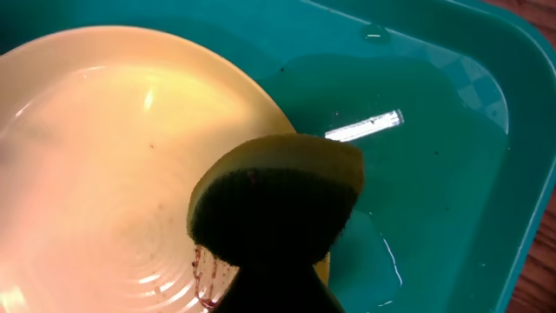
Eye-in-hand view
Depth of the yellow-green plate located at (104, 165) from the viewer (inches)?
5.6 inches
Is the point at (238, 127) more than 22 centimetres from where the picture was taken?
no
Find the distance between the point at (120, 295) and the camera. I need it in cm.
14.1 centimetres
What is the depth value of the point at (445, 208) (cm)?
13.3 centimetres
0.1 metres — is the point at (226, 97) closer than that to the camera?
no
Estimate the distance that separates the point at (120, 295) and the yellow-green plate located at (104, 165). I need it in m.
0.066 metres
